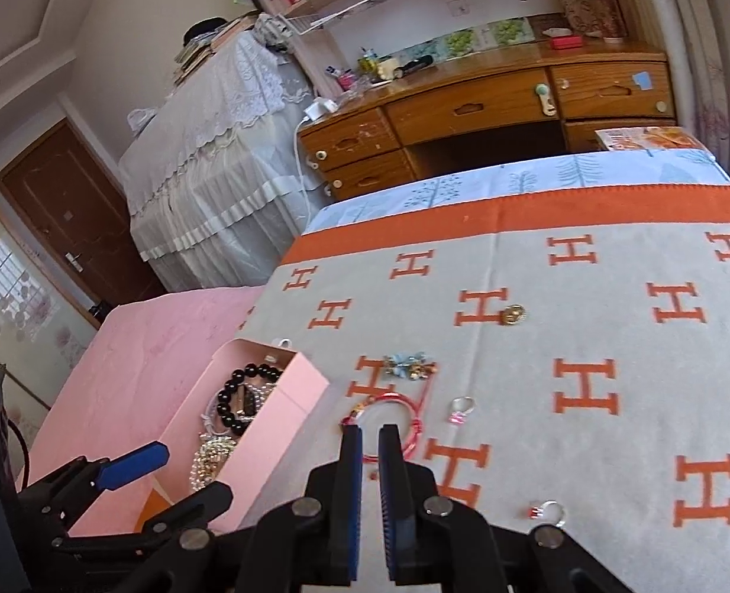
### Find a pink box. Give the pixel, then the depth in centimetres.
(273, 424), 28.1 cm

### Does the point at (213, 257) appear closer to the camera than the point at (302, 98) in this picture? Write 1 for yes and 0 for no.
0

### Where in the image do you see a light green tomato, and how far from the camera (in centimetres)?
This image doesn't seem to have a light green tomato in it.

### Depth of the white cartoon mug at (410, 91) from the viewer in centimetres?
This photo doesn't show any white cartoon mug.

